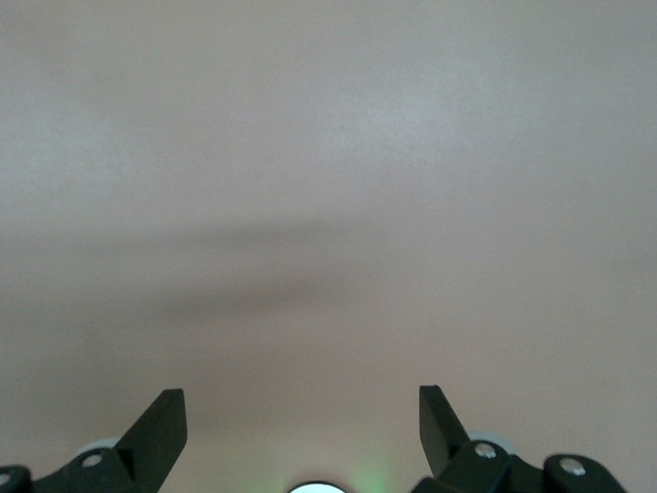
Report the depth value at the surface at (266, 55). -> 56.8 cm.
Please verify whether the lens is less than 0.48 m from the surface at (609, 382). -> No.
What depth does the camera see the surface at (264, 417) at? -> 68.2 cm.
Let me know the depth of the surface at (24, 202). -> 61.7 cm.
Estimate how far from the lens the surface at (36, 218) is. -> 62.1 cm.
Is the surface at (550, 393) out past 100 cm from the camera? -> No.
